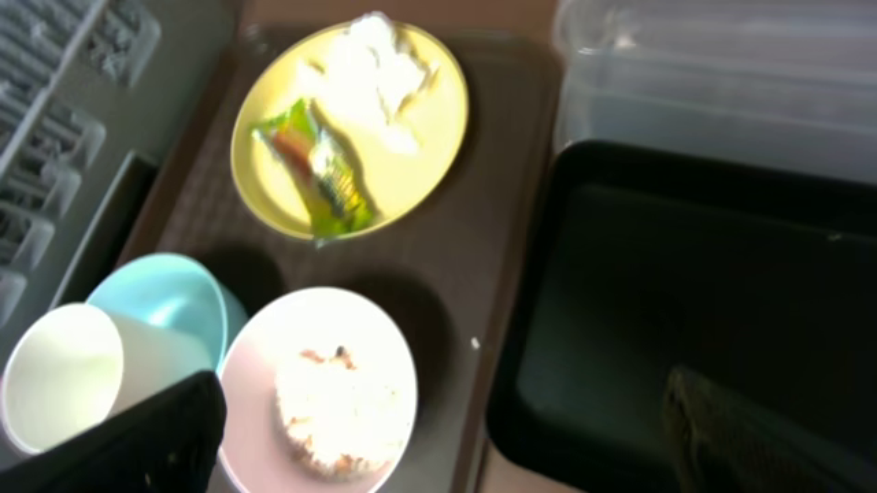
the round pale-yellow plate at pixel (x=400, y=175) left or right of hand - left
end effector advance needed to reach the light-blue bowl at pixel (x=162, y=289) - 19.9 cm
L/R of the light-blue bowl at pixel (x=162, y=289) w.r.t. gripper - left
end effector approach offset of the round pale-yellow plate at pixel (x=400, y=175) - 24.3 cm
